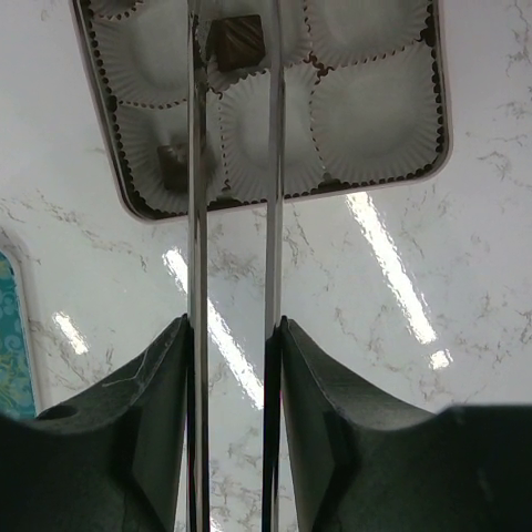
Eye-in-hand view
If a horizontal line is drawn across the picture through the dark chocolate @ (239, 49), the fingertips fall below it.
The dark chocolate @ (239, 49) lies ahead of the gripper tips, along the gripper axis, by 167 millimeters.
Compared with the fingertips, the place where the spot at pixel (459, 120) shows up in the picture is higher.
